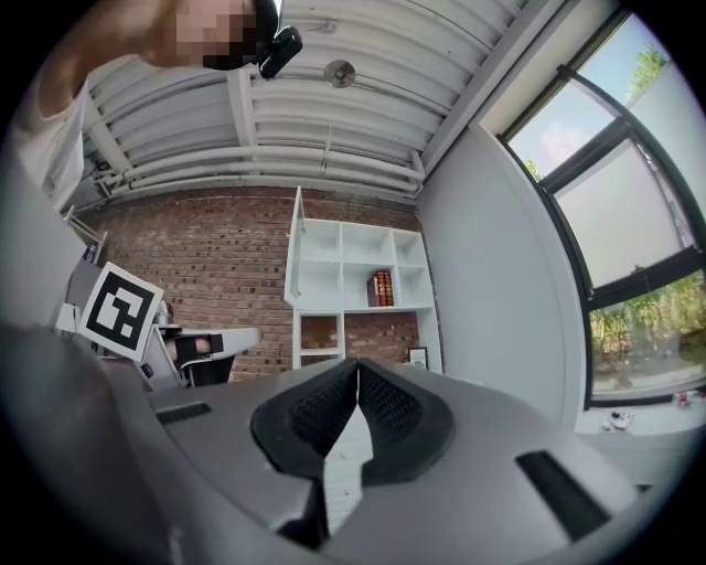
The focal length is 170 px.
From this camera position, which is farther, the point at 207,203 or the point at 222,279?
the point at 207,203

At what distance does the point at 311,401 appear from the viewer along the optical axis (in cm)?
6.2

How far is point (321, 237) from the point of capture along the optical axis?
1.35m

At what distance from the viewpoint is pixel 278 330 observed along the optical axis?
115.0 cm

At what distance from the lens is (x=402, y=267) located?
49.39 inches

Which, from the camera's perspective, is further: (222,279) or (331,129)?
(331,129)

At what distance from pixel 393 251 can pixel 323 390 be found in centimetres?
124.4

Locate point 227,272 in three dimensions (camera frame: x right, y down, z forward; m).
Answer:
(-1.063, -0.048, 1.171)

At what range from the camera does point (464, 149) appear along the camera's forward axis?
112.8 centimetres

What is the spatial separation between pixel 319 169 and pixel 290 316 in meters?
1.32

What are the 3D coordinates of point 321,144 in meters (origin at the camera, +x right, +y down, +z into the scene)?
(-0.373, -1.419, 1.463)

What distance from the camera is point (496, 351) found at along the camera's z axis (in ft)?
2.93

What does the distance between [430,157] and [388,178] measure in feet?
1.75

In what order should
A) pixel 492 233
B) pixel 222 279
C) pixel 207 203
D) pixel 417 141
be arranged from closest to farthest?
1. pixel 492 233
2. pixel 222 279
3. pixel 207 203
4. pixel 417 141

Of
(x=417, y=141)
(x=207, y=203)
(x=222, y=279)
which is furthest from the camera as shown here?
(x=417, y=141)

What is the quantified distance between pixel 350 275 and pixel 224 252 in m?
1.12

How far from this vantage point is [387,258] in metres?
1.31

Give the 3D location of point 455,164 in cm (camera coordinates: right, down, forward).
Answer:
(93.6, -107.8, 127.1)

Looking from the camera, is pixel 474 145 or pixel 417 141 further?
pixel 417 141

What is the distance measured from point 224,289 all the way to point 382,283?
49.25 inches

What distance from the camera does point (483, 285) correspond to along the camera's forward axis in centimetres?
106.0

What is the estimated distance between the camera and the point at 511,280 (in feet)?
2.79

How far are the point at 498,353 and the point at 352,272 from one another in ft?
4.02
